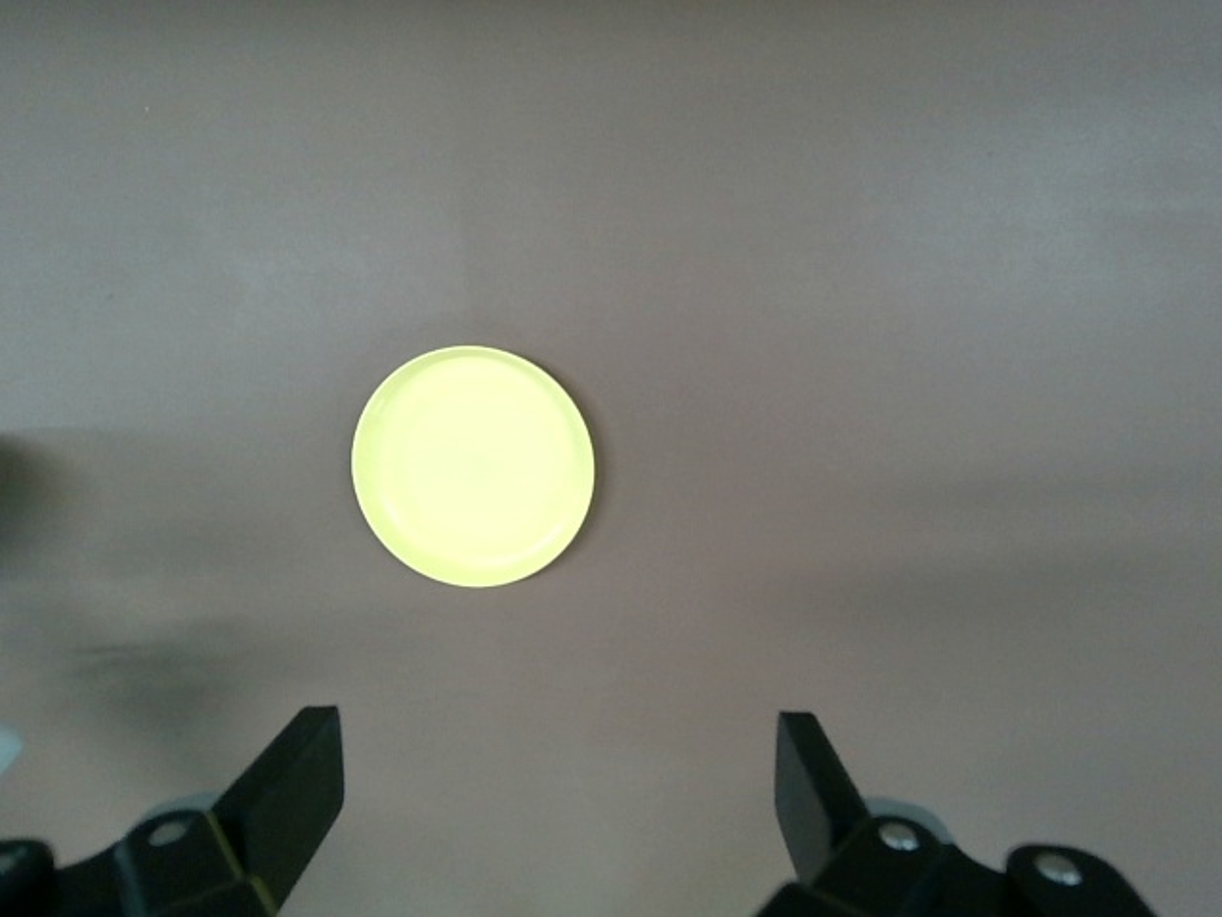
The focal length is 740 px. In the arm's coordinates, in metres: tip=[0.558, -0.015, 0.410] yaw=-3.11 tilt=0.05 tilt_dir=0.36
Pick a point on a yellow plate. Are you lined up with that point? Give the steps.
Yellow plate: at (472, 453)
Where the gripper would land: (623, 468)
Offset right in the image ≈ -0.115 m
Offset up in the image ≈ 0.014 m
Image right, in the arm's axes = (cos(yaw), sin(yaw)) = (cos(-3.11), sin(-3.11)) = (-1.000, -0.032)
Image up, in the arm's axes = (-sin(yaw), cos(yaw)) = (0.032, -1.000)
Move = offset right × image right + offset up × image up = -0.115 × (-1.000, -0.032) + 0.014 × (0.032, -1.000) = (0.115, -0.010) m
New position = tip + move = (0.558, -0.015) + (0.115, -0.010) = (0.673, -0.025) m
Distance to move = √(0.115² + (-0.010)²) = 0.115 m
Lined up (within 0.02 m)? 0.115 ≥ 0.02, so no
